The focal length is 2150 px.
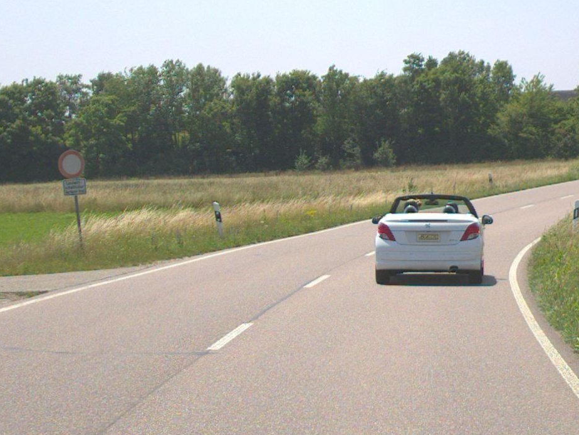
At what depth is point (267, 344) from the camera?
21210mm

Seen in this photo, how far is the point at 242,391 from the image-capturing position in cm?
1654

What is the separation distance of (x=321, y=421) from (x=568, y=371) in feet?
13.9

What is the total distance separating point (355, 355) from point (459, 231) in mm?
12587

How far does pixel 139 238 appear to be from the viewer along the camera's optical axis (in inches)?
1867

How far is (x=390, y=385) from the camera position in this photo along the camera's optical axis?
17001 millimetres

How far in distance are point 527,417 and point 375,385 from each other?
2646 mm

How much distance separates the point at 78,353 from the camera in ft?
65.6

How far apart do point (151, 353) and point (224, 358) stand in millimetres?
1054

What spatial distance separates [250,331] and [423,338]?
79.6 inches

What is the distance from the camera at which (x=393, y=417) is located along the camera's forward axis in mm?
14625

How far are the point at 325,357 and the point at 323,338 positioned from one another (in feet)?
8.58

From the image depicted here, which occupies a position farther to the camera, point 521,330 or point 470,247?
point 470,247

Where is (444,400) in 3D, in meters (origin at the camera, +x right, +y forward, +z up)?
(1.15, 15.90, -1.34)

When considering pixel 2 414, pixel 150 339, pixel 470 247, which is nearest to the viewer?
pixel 2 414

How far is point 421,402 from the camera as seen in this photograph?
15585 millimetres

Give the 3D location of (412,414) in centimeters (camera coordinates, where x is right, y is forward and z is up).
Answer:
(84, 1473, -134)

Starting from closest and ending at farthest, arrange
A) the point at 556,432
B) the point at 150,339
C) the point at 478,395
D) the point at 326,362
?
1. the point at 556,432
2. the point at 478,395
3. the point at 326,362
4. the point at 150,339

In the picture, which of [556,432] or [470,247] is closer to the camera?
[556,432]

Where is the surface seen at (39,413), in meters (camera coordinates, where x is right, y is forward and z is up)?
(-1.74, 14.99, -1.35)

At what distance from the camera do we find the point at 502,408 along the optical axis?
49.8 ft

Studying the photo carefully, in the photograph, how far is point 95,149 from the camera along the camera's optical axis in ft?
149

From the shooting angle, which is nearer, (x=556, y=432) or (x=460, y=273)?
(x=556, y=432)
